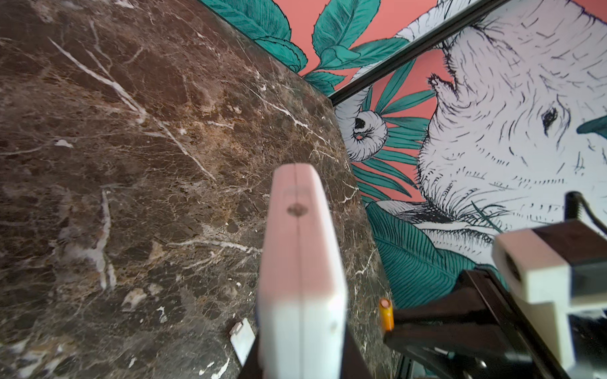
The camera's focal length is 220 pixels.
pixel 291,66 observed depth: 0.603 meters
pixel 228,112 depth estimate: 0.324 meters
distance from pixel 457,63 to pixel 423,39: 0.117 meters
